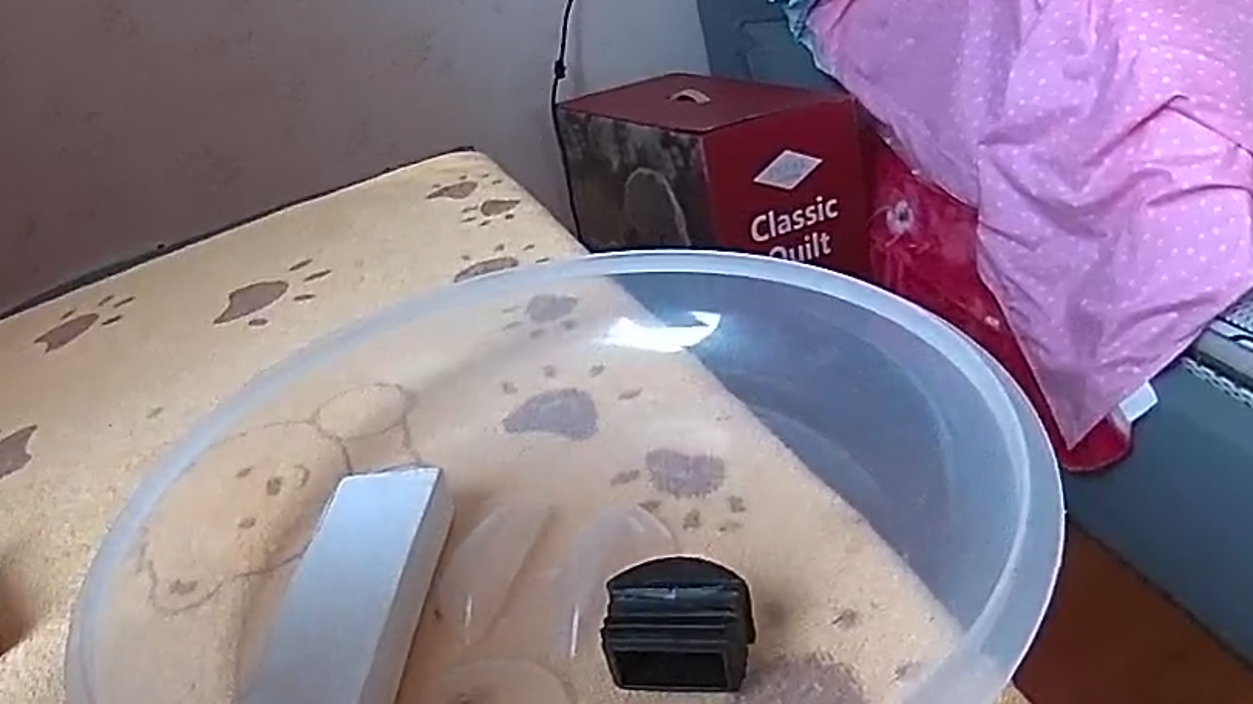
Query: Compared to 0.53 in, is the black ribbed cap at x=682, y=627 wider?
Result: Yep
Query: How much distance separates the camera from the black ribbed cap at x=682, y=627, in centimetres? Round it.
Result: Close to 19 cm.
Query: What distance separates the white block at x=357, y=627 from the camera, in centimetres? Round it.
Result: Roughly 21 cm.
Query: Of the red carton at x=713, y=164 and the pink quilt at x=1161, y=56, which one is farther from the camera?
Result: The red carton, by depth.
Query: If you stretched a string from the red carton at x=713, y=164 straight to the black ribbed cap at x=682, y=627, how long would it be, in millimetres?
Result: Straight line: 1214 mm.
